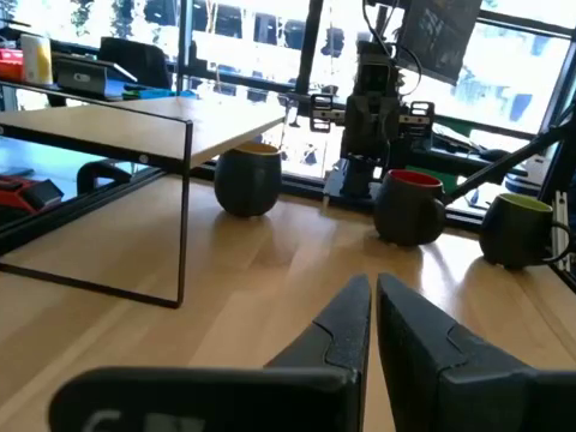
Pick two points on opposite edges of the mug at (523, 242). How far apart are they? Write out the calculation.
True size ≈ 11.9 cm
Opposite edges: (516, 267), (536, 199)
Size in the image = √((536 - 516)² + (267 - 199)²) = 71 px
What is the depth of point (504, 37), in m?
3.208
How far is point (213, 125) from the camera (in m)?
0.495
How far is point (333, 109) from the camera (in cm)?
58.9
